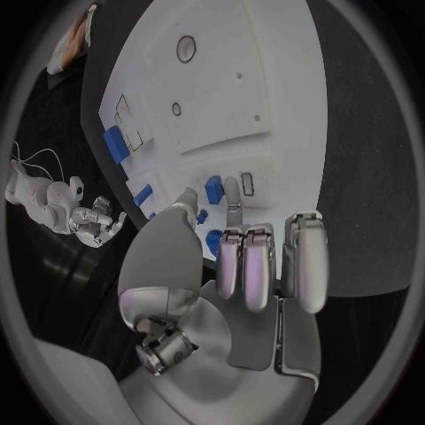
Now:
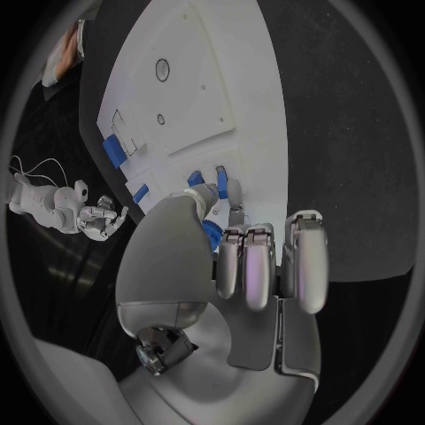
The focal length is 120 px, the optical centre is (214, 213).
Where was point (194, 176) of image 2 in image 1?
[213, 182]
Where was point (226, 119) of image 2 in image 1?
[263, 119]
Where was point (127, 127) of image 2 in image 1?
[133, 116]
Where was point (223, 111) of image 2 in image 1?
[261, 108]
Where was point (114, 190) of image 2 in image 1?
[113, 189]
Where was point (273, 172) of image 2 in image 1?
[305, 186]
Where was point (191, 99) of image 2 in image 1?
[221, 88]
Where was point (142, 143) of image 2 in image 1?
[149, 137]
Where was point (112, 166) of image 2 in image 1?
[112, 161]
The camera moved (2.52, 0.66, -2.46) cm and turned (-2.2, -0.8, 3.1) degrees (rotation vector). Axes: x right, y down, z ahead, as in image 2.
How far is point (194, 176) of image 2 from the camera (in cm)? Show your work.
Same point in image 1: (213, 182)
Lens distortion: too large to triangulate
Depth ≈ 15.0 cm
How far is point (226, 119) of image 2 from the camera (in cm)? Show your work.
Same point in image 1: (263, 119)
Lens distortion: too large to triangulate
Depth ≈ 10.2 cm
